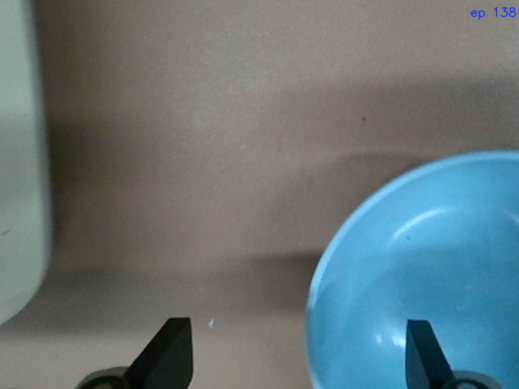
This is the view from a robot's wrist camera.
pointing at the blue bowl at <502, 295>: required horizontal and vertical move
Right: 8.9 centimeters / up: 0.7 centimeters.

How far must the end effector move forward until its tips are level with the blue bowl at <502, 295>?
4.4 centimeters.

